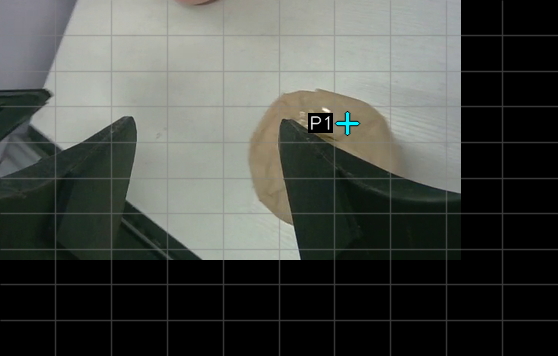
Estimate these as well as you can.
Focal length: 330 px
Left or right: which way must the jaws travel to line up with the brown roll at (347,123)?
Right

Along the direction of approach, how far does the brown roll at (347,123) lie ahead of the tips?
Approx. 1.8in

